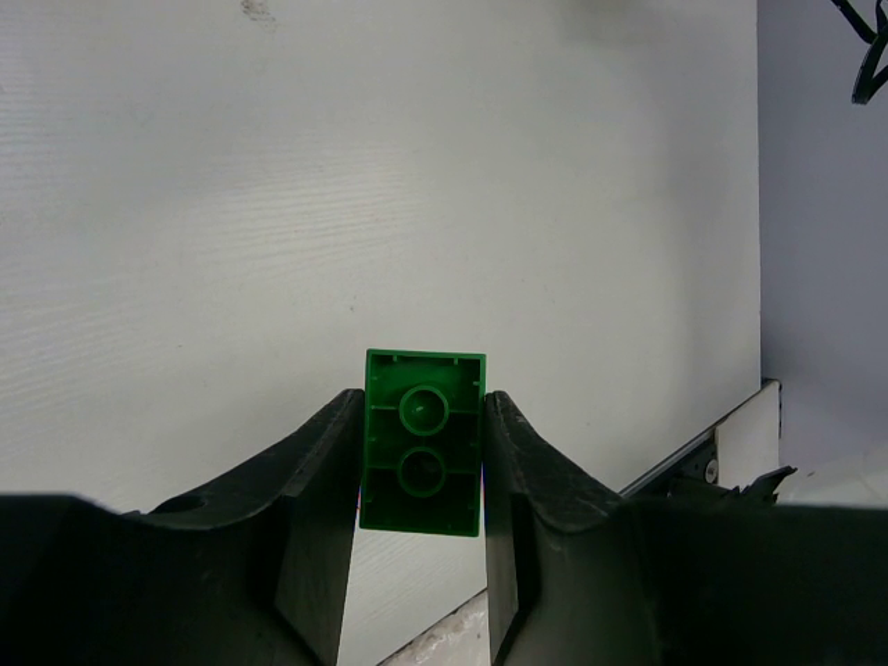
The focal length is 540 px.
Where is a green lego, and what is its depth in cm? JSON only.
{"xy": [423, 441], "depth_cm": 13.8}
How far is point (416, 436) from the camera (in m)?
0.14
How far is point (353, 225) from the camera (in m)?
0.34
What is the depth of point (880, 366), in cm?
67.5
